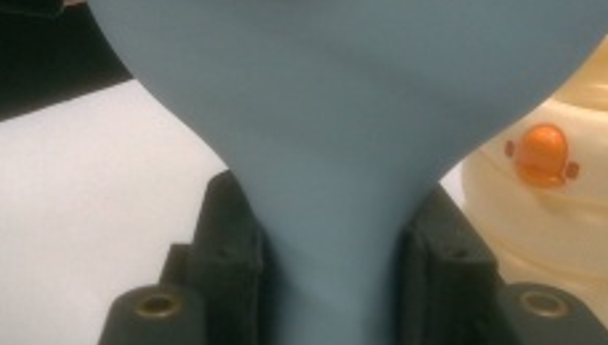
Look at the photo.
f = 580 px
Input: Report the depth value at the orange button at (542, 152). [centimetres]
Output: 19.8 cm.
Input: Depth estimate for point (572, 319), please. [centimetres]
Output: 7.2 cm.
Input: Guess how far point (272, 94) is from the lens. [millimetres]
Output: 77 mm.
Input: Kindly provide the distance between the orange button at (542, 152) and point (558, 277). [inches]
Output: 2.2 in.
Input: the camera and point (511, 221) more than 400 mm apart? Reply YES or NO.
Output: NO.
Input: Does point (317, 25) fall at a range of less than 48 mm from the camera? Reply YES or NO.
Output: NO.
